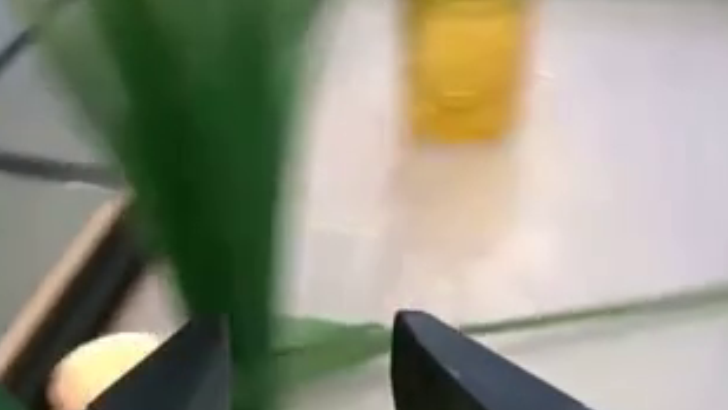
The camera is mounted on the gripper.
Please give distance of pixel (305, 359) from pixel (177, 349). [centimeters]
Roughly 22.1 cm in a straight line.
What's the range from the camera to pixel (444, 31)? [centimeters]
That's 38.4 cm.
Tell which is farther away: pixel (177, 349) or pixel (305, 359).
It's pixel (305, 359).
